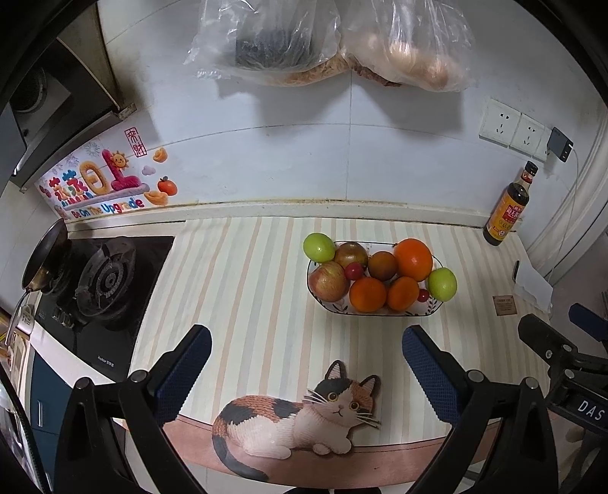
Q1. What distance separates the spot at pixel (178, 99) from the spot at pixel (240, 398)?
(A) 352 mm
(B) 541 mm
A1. (B) 541 mm

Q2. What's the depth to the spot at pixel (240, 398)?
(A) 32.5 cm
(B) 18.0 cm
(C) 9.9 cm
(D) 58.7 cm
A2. (A) 32.5 cm

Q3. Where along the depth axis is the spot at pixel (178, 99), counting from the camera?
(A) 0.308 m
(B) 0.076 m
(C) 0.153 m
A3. (A) 0.308 m

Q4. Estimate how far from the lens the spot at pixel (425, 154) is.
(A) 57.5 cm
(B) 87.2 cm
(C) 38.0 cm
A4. (C) 38.0 cm

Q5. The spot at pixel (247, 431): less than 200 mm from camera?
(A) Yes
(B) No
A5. (B) No

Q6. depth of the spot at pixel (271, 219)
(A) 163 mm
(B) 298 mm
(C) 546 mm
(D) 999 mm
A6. (C) 546 mm

